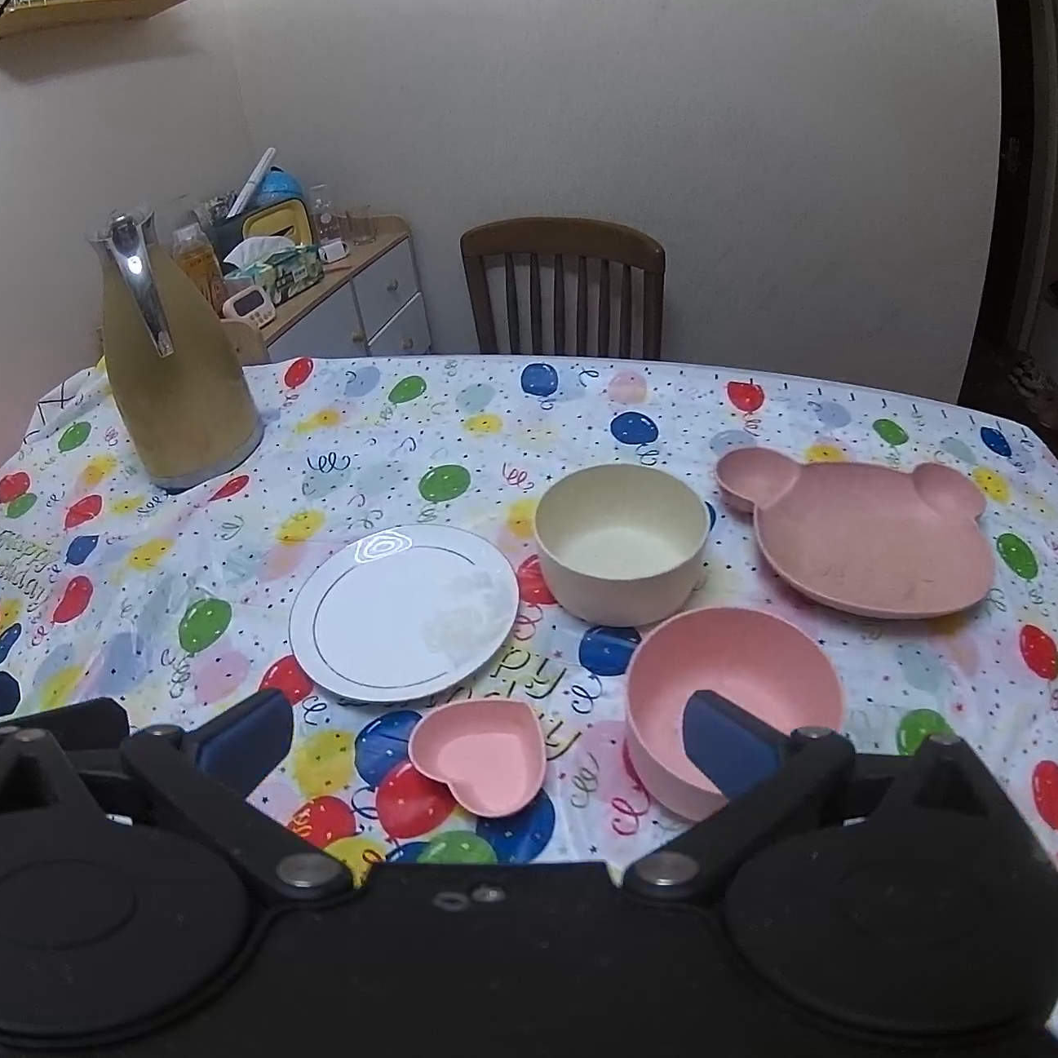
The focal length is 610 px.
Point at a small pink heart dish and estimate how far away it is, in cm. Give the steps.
Pixel: (479, 760)
Edges: (413, 765), (546, 753)
Size in the image = √((546 − 413)² + (765 − 753)²) = 134 px
True size ≈ 7.1 cm
Distance from the camera = focal length × true size / size in the image = 610 × 7.1 / 134 = 32.3 cm
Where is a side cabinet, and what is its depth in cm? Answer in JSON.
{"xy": [333, 292], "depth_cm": 94.7}
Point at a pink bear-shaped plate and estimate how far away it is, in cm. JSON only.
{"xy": [869, 533], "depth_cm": 40.0}
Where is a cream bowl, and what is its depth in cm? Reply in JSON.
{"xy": [622, 539], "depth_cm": 43.4}
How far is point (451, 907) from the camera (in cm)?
5.2
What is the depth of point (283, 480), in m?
0.54
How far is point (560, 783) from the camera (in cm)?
30.4
